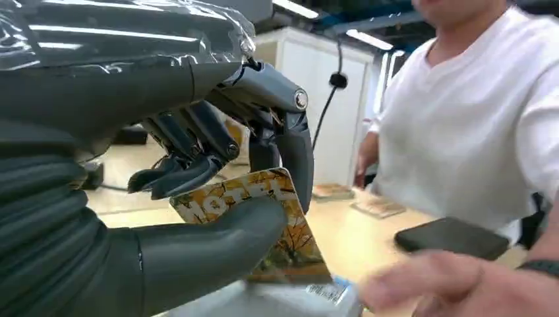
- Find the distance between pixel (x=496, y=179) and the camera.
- around 50.2 centimeters
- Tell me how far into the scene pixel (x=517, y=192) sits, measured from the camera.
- around 50.7 centimeters
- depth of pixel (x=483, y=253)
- around 32.1 centimeters
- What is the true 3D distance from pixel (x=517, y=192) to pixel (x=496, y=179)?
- around 4.7 centimeters
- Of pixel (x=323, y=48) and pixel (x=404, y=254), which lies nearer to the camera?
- pixel (x=404, y=254)
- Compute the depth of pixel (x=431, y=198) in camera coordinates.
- around 58.1 centimeters
